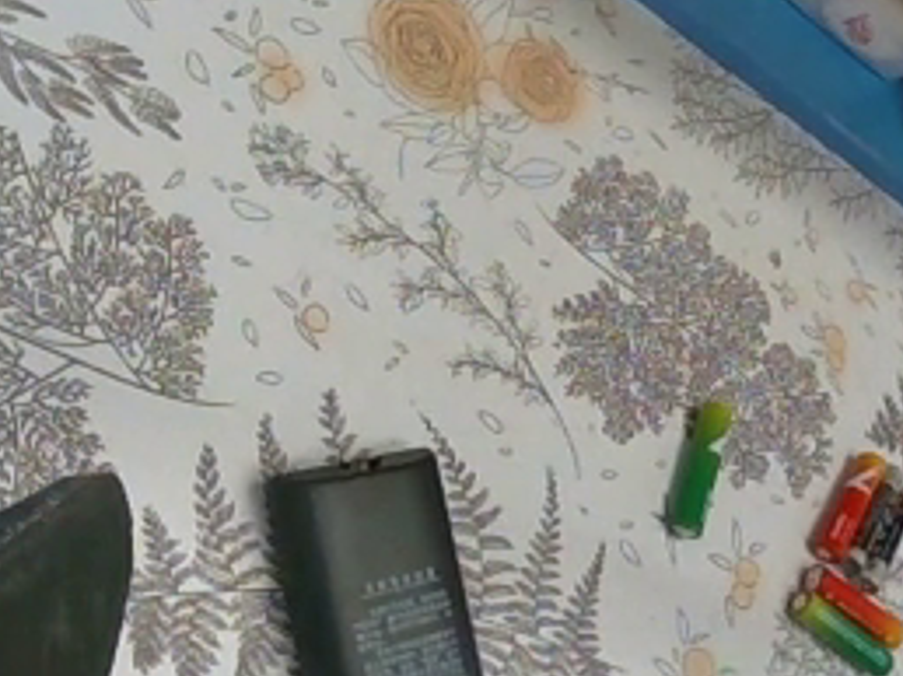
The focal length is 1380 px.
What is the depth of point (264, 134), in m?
0.356
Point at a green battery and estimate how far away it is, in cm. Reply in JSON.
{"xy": [708, 429], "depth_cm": 42.0}
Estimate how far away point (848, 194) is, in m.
0.500
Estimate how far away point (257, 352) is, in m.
0.342
